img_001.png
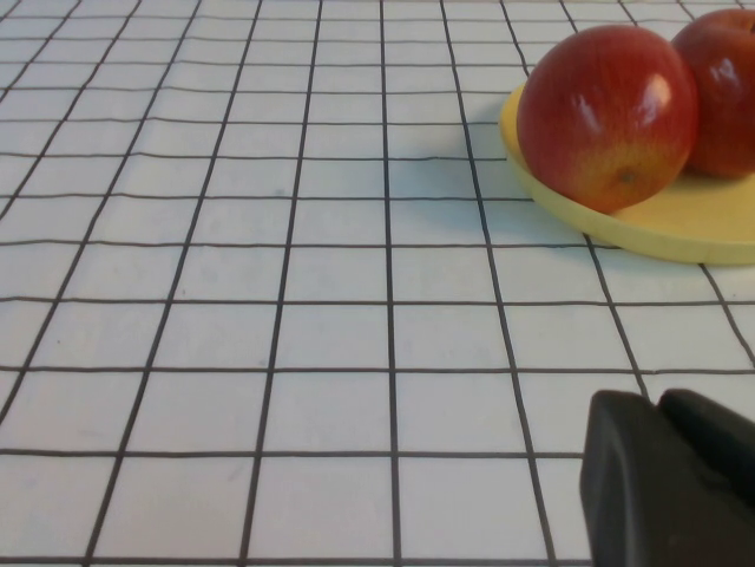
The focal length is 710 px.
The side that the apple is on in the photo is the right.
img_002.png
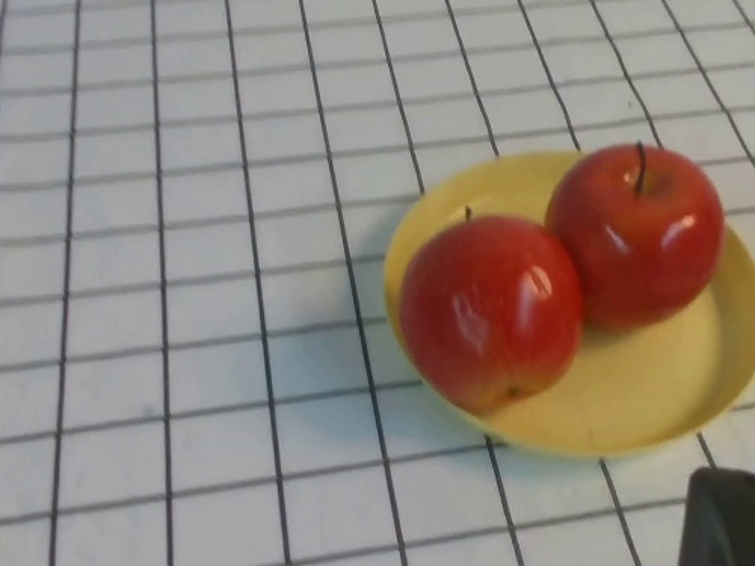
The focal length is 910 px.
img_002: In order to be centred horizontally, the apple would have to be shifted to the left.
